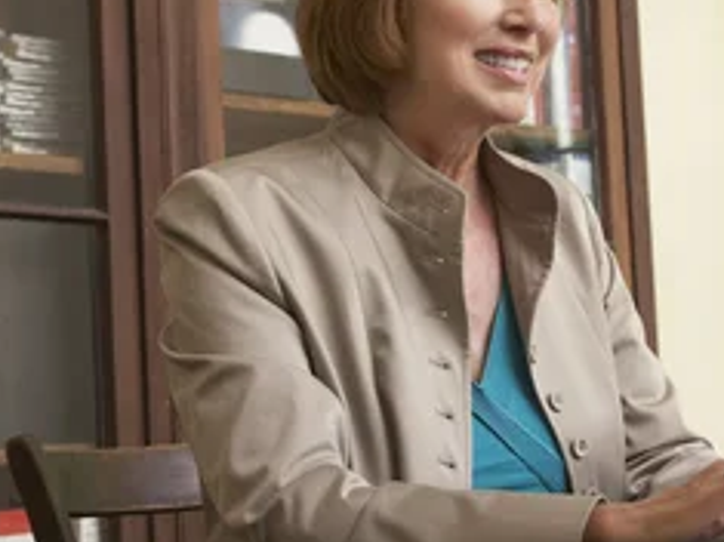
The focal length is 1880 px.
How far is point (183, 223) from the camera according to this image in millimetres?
1544

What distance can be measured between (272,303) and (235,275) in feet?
0.12

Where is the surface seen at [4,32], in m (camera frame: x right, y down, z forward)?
(-0.46, -0.31, 2.46)

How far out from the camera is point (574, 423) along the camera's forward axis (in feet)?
5.42

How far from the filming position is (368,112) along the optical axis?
1.79 metres

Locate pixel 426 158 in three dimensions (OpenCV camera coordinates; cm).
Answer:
(6, -11, 178)

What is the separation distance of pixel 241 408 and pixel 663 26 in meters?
2.58

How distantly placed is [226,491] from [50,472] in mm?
135

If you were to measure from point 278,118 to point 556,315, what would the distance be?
1.07 metres

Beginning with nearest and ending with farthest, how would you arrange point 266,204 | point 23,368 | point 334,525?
point 334,525 → point 266,204 → point 23,368

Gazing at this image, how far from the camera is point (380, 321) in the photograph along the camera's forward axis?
5.11 ft

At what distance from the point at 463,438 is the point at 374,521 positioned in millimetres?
298

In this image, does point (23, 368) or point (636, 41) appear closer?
point (23, 368)

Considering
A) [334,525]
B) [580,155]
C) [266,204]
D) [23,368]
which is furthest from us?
[580,155]

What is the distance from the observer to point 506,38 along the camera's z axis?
1761mm

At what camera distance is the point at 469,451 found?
158 cm

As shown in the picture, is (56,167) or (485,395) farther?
(56,167)

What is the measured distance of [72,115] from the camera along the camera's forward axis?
2477 millimetres

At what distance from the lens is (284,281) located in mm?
1521

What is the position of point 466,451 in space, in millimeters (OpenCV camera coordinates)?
(88, 150, 1567)

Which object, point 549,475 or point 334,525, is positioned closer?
point 334,525

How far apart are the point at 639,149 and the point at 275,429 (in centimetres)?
192

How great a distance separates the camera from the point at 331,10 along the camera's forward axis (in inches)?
69.5
